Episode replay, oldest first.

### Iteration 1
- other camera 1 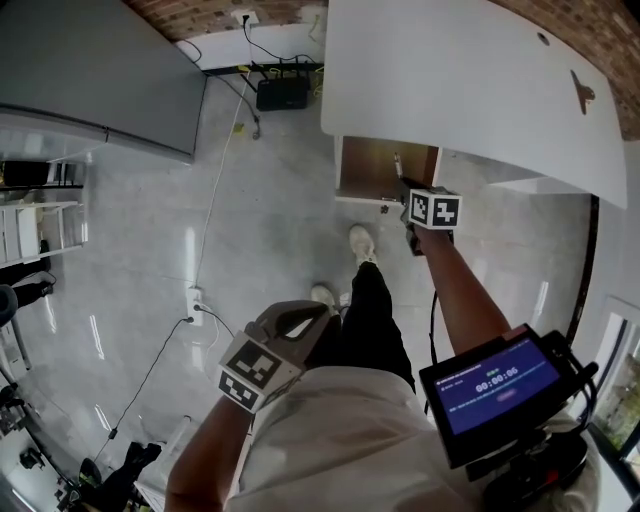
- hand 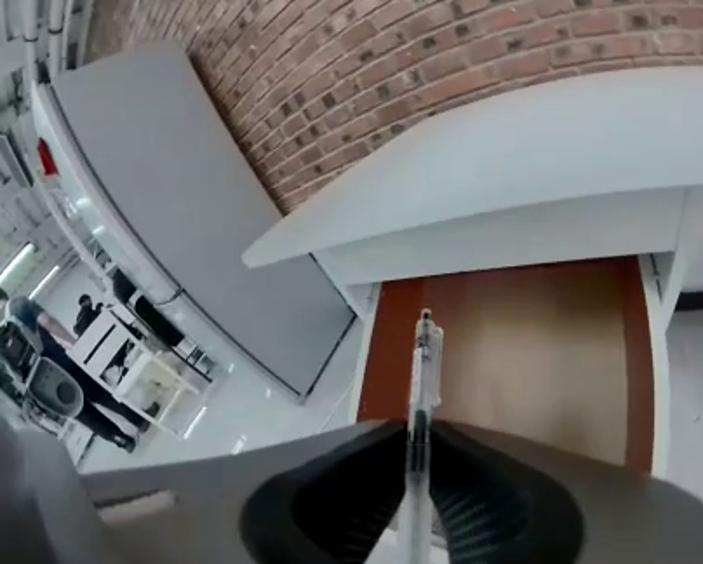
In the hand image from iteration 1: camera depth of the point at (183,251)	859 millimetres

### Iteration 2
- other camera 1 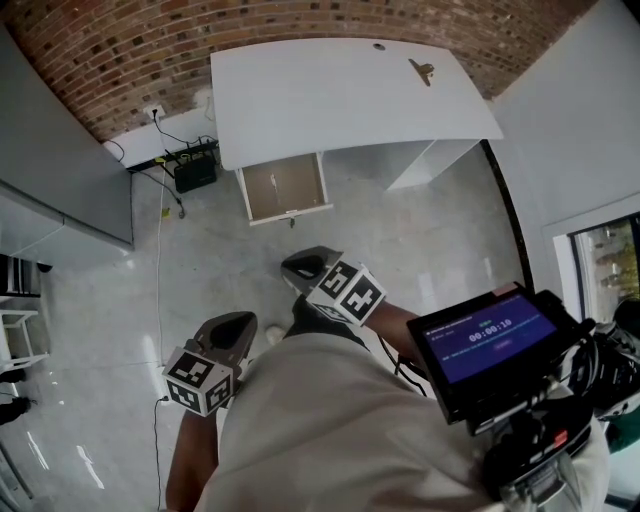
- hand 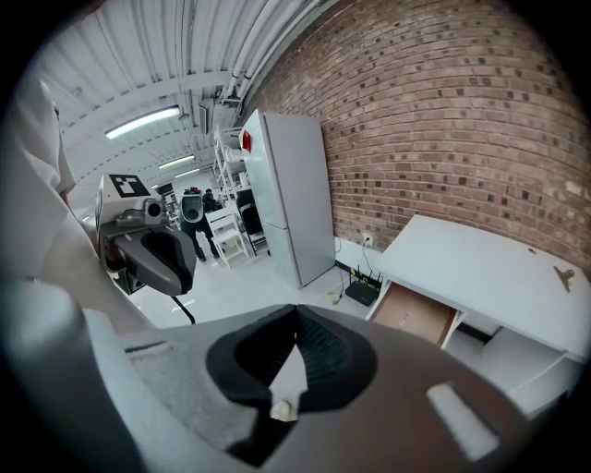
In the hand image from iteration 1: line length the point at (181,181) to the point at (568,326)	1120 millimetres
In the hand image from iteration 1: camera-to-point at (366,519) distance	79 millimetres
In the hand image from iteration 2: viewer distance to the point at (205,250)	2891 millimetres
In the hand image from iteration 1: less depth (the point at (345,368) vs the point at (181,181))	the point at (181,181)
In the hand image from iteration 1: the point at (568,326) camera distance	231 millimetres
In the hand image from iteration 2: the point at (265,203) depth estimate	1185 millimetres
